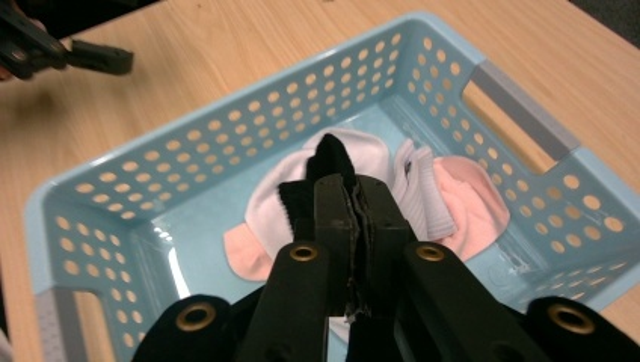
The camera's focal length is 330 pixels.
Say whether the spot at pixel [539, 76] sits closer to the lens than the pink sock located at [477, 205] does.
No

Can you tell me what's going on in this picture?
A black robotic gripper reaches into a light blue plastic basket holding pink, white and black fabric items that look like socks, on a wooden table.

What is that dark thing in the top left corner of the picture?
It looks like part of another black mechanical gripper or arm.

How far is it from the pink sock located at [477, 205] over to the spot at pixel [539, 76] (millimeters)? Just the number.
168

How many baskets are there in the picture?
There is one basket.

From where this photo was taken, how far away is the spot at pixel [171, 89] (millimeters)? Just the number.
328

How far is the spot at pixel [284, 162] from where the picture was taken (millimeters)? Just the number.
258

